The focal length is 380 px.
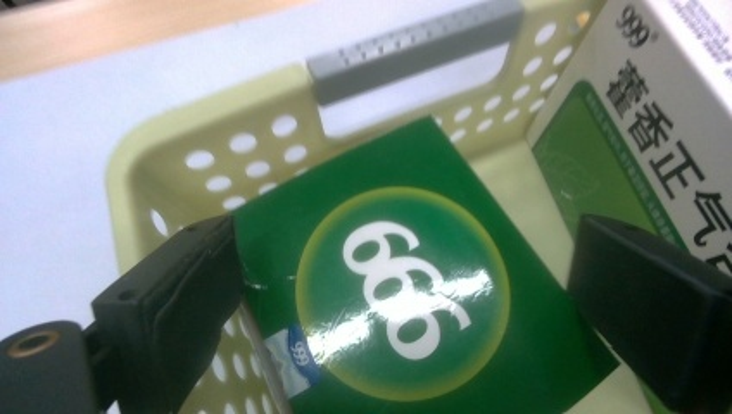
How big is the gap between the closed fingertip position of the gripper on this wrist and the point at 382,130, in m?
0.058

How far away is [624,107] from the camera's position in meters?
0.135

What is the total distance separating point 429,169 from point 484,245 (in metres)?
0.028

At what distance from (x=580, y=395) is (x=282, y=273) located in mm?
78

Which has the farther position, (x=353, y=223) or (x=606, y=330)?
(x=353, y=223)

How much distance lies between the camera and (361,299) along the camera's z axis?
96 millimetres

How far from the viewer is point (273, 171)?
0.489 ft

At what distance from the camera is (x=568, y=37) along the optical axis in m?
0.150

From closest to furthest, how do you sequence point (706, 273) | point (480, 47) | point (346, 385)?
point (706, 273) → point (346, 385) → point (480, 47)

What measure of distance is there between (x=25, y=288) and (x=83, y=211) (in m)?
0.044

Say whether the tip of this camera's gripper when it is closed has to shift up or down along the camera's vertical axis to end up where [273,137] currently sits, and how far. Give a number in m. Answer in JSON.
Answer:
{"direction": "up", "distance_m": 0.033}

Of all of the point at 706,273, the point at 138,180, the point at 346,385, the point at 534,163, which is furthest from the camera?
the point at 534,163

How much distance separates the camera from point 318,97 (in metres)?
0.130

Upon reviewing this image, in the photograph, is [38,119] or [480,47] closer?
[480,47]

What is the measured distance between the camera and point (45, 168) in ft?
0.677

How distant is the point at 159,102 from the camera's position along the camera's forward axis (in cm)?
22.2

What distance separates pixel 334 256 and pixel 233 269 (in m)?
0.026

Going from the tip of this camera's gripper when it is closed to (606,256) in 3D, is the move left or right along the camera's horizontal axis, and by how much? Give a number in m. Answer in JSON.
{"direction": "right", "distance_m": 0.040}

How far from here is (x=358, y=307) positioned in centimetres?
9.5

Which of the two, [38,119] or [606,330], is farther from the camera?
[38,119]

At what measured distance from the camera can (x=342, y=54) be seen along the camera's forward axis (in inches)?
5.03

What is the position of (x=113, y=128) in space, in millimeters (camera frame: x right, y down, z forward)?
(-147, -46, 216)

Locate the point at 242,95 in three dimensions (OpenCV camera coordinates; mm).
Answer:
(-40, -36, 122)

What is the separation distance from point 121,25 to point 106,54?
30mm

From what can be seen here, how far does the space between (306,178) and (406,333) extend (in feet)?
0.175

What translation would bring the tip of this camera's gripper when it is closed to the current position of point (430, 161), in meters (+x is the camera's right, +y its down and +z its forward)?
(0.010, -0.021, 0.000)

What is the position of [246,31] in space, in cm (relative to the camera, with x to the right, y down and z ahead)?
(-7.9, -11.5, 24.5)
